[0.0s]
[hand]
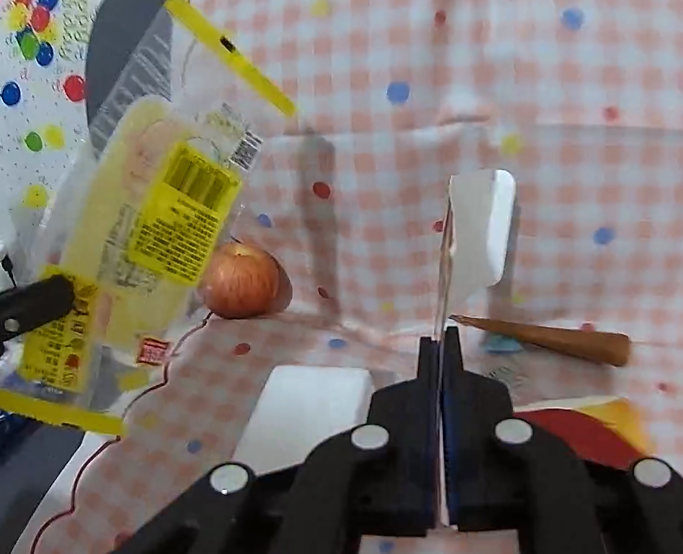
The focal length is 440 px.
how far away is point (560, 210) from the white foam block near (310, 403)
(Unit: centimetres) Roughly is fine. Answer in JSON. {"answer_cm": 22}
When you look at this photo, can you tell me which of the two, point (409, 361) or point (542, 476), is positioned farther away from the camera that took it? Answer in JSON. {"answer": "point (409, 361)"}
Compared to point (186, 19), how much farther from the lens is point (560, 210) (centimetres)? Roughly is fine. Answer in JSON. {"answer_cm": 10}
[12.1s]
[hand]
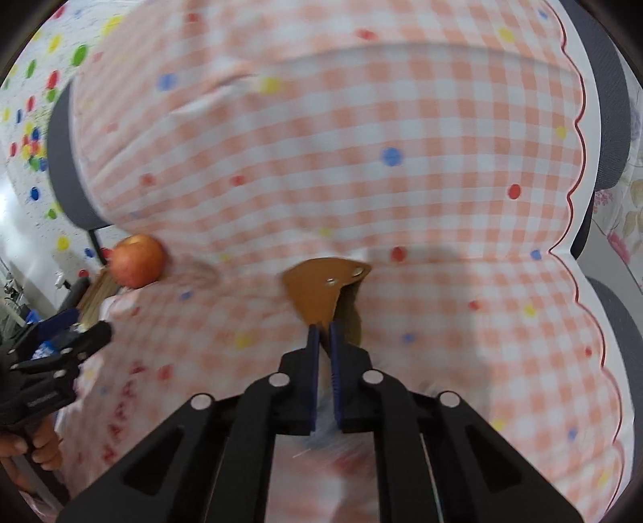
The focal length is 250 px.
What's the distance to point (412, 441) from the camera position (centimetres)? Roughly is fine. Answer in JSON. {"answer_cm": 5}
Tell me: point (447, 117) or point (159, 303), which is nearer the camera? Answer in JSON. {"answer": "point (447, 117)"}
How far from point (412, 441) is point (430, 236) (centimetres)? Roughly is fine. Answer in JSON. {"answer_cm": 20}
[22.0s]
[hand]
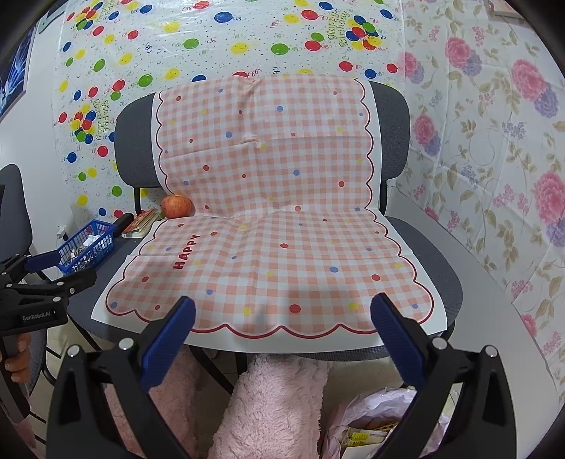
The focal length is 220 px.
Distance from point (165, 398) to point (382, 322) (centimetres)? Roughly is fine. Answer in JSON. {"answer_cm": 33}
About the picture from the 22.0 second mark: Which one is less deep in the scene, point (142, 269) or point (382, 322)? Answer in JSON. {"answer": "point (382, 322)"}
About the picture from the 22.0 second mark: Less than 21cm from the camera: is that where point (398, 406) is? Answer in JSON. {"answer": false}
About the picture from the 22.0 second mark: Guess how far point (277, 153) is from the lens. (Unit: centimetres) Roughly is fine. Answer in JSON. {"answer_cm": 48}
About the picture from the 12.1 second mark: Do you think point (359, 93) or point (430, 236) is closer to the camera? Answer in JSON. {"answer": "point (359, 93)"}
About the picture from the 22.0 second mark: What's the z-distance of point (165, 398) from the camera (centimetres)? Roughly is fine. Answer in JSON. {"answer_cm": 23}
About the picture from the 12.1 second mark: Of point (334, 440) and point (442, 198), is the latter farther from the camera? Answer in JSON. {"answer": true}
